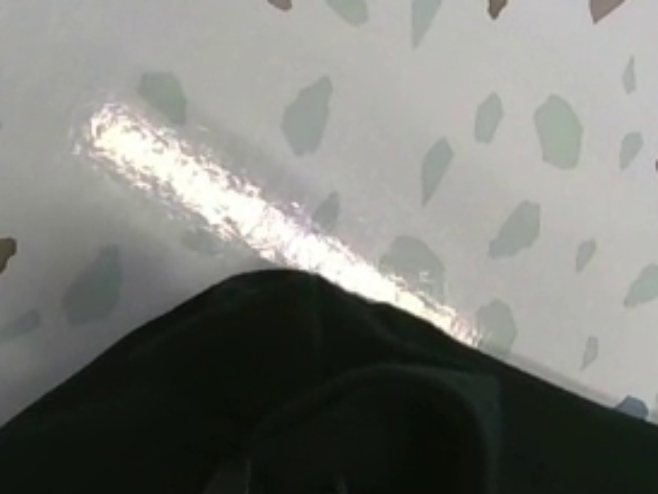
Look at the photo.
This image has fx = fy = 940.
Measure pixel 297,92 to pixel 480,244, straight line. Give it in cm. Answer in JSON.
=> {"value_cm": 5.7}
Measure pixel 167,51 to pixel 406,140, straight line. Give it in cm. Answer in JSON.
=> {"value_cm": 5.6}
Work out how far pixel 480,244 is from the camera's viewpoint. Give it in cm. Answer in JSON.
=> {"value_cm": 22.1}
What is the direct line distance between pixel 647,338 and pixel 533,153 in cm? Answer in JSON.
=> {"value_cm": 6.1}
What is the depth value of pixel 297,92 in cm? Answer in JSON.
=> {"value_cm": 20.0}
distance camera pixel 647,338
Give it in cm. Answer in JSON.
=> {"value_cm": 24.3}
